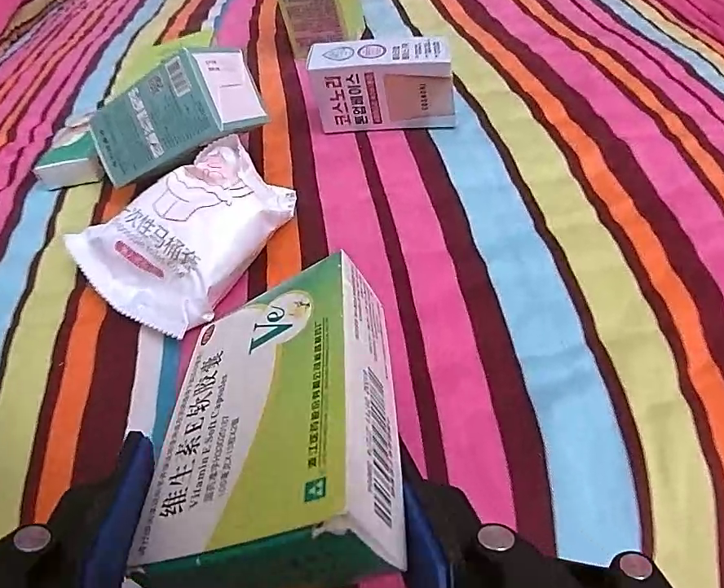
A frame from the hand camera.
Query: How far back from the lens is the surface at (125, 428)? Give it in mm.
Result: 178 millimetres.
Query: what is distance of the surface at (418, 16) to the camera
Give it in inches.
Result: 15.4 inches.
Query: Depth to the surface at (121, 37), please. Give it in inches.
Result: 18.3 inches.
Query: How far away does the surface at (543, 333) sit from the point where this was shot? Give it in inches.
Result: 7.5 inches.
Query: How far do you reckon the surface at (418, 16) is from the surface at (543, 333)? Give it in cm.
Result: 32.7 centimetres.
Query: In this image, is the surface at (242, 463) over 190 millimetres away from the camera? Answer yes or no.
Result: No.
